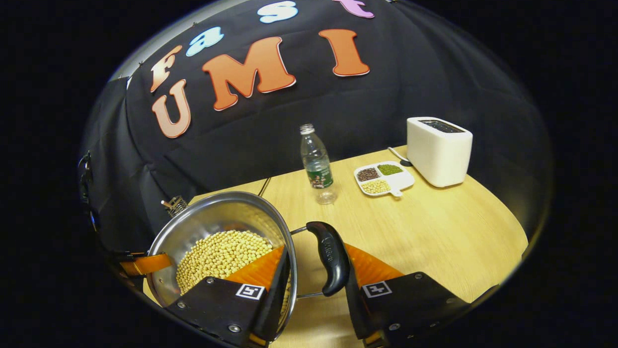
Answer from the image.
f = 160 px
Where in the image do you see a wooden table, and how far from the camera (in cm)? (439,231), 22 centimeters
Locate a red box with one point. I can't answer that: there isn't a red box in the photo.
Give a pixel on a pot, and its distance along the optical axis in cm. (215,217), 23 centimeters
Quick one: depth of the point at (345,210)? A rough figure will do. 37 centimeters
